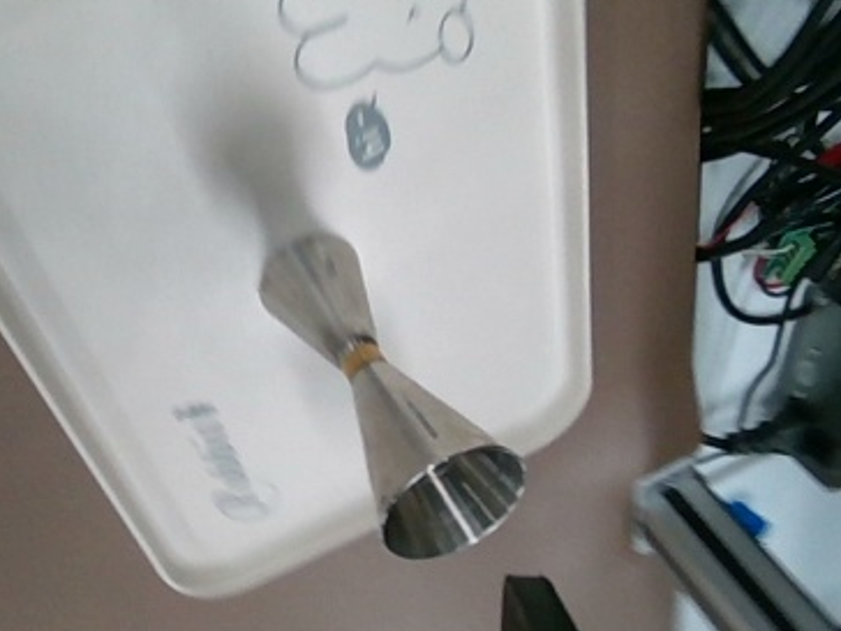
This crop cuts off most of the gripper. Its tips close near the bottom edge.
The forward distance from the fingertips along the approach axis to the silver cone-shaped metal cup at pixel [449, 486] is 98 mm.
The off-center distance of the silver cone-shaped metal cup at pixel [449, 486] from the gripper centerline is 56 mm right.
